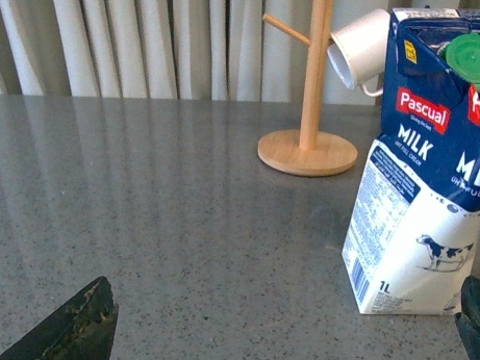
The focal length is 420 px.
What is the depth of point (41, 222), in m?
0.39
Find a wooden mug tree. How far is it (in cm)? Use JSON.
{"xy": [306, 152], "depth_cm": 52.5}
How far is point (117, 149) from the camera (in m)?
0.55
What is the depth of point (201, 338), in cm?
27.4
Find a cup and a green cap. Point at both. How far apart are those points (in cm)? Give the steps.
Cup: pixel (357, 53), depth: about 44.7 cm
Green cap: pixel (473, 56), depth: about 21.9 cm
Gap in the image plane: about 8.0 cm
Depth gap = 44.7 - 21.9 = 22.8 cm
Distance = sqrt(gap in the image plane^2 + depth gap^2) = sqrt(8.0^2 + 22.8^2) = 24.2 cm
